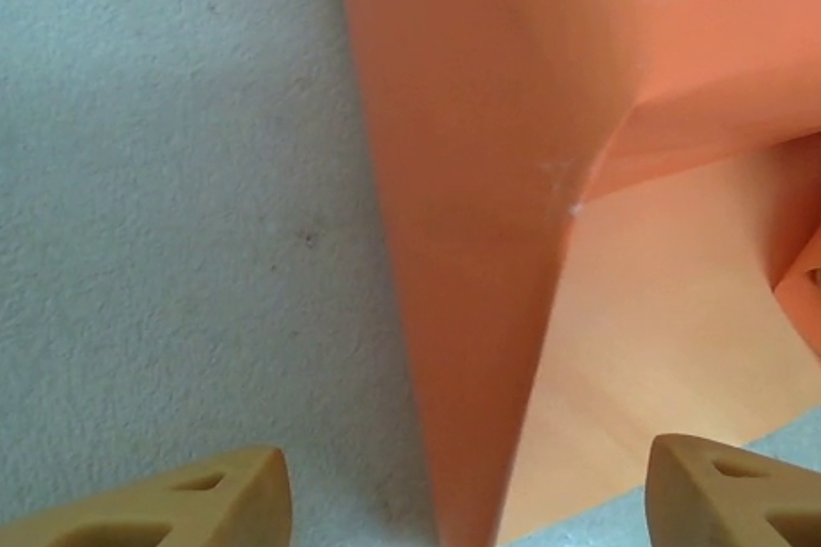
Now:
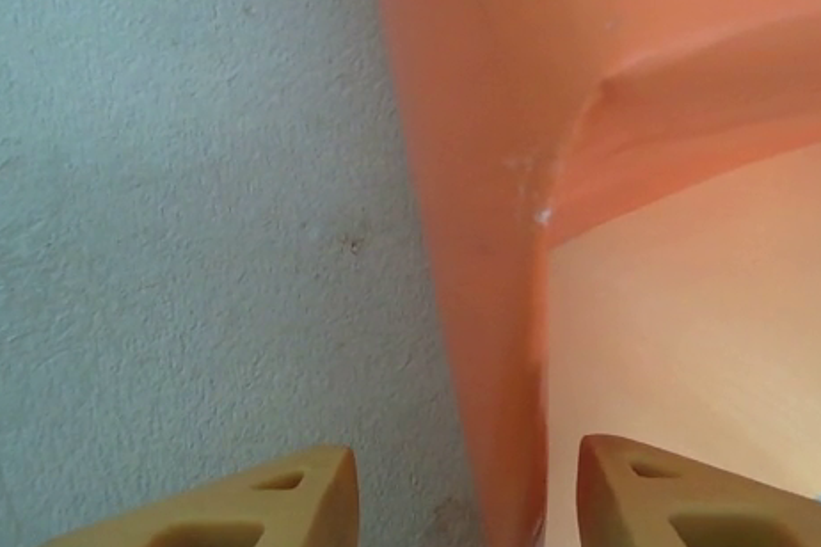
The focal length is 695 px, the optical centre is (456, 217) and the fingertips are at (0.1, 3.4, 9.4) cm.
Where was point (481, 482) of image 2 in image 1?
[438, 461]
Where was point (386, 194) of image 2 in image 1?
[339, 192]
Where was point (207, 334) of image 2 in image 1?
[164, 322]
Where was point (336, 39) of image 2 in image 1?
[297, 45]
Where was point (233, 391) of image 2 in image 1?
[189, 378]
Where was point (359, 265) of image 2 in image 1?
[313, 258]
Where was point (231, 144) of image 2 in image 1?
[194, 137]
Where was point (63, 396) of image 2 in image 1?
[9, 385]
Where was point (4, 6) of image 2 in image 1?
out of view
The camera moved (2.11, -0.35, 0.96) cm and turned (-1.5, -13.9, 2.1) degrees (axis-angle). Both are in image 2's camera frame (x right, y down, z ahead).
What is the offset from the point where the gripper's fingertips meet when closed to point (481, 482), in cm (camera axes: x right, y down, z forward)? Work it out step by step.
Match in image 1: (438, 461)
Lens distortion: small
Without the rotation = (438, 461) rotated by (1.5, 13.9, -2.1) degrees = (617, 444)
Disparity in x = 617 − 481 = 136 px
Pixels from centre = 617 − 456 = 161 px
Depth = (focal length × move right − pixels from centre × move ahead) ÷ disparity = (695 × 2.11 − 161 × 0.96) ÷ 136 = (1466.45 − 154.56) ÷ 136 = 1311.89 ÷ 136 = 9.6 cm
Right of the camera = (x − centre x) × depth ÷ focal length = (481 − 456) × 9.6 ÷ 695 = 0.3 cm
Down from the camera = (y − centre y) × depth ÷ focal length = (482 − 217) × 9.6 ÷ 695 = 3.7 cm
Offset = (right, down, depth) − fingertips = (0.3, 3.7, 9.6) − (0.1, 3.4, 9.4) = (0.2, 0.3, 0.2) cm
Between the fingers? yes
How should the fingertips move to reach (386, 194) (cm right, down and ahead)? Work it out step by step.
Match in image 1: (339, 192)
Lens distortion: small
Without the rotation = (339, 192) rotated by (1.5, 13.9, -2.1) degrees = (508, 175)
Disparity in x = 508 − 386 = 122 px
Pixels from centre = 508 − 456 = 52 px
Depth = (focal length × move right − pixels from centre × move ahead) ÷ disparity = (695 × 2.11 − 52 × 0.96) ÷ 122 = (1466.45 − 49.92) ÷ 122 = 1416.53 ÷ 122 = 11.6 cm
Right of the camera = (x − centre x) × depth ÷ focal length = (386 − 456) × 11.6 ÷ 695 = -1.2 cm
Down from the camera = (y − centre y) × depth ÷ focal length = (194 − 217) × 11.6 ÷ 695 = -0.4 cm
Offset = (right, down, depth) − fingertips = (-1.2, -0.4, 11.6) − (0.1, 3.4, 9.4) = (-1.3, -3.8, 2.2) cm
Between the fingers? no
